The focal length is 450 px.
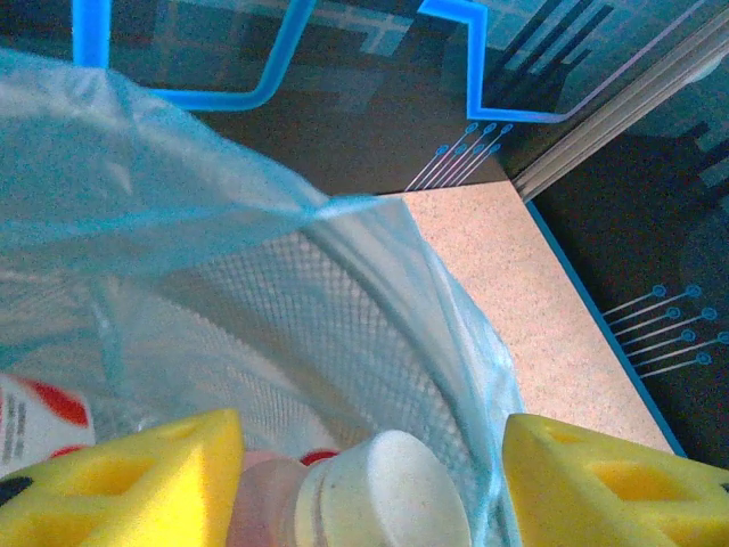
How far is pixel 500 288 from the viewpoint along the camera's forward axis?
61.7 centimetres

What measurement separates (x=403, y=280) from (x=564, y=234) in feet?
2.364

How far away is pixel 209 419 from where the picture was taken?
3.28 inches

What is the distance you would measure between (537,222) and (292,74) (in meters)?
0.562

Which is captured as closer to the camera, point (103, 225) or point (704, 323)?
point (103, 225)

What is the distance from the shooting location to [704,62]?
555 millimetres

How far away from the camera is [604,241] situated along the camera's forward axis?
0.707m

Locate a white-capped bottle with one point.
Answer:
(382, 501)

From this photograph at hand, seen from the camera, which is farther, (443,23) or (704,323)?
(704,323)

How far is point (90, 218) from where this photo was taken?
12.1 centimetres

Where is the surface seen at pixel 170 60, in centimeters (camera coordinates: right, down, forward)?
(-11.9, -13.0, 27.0)

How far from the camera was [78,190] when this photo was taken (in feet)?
0.378

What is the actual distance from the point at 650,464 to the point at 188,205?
11.5 cm

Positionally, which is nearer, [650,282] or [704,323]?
[704,323]

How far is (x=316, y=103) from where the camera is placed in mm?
366

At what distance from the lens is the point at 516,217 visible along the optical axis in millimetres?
721

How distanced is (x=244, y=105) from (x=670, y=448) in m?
0.734

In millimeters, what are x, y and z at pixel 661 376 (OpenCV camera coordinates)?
(459, 161, 679)
